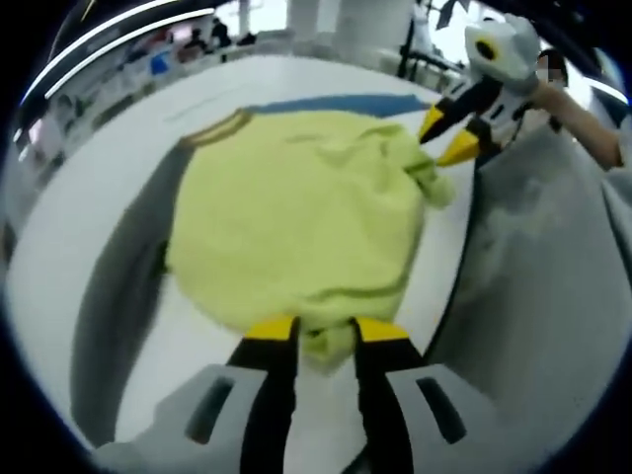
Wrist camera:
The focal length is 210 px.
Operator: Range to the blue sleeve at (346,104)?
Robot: 0.358 m
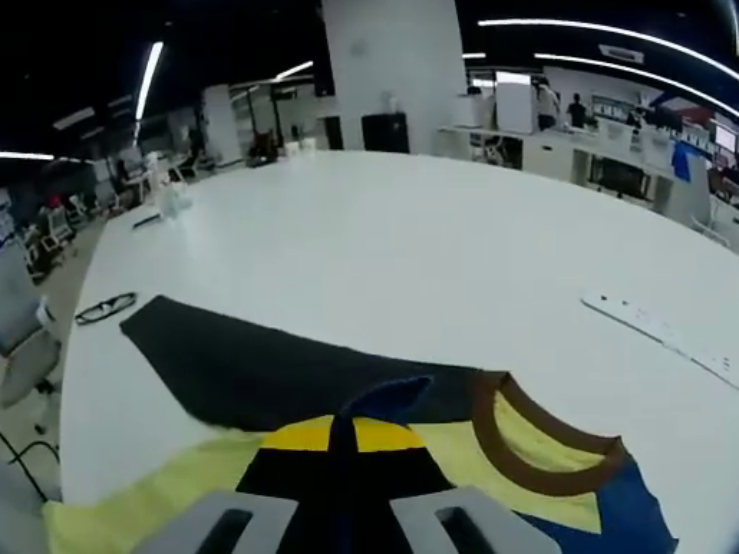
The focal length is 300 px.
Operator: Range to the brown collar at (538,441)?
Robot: 0.171 m
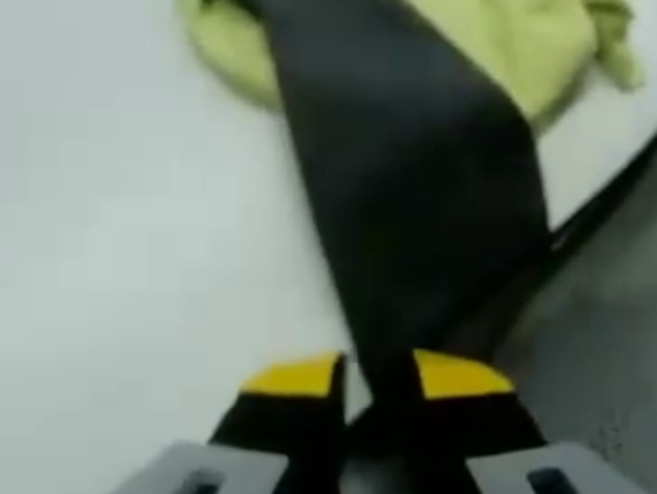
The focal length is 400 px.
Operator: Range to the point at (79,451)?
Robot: 0.107 m
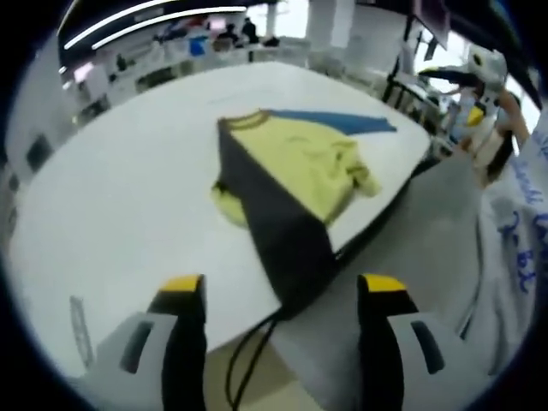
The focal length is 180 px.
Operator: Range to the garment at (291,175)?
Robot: 0.316 m
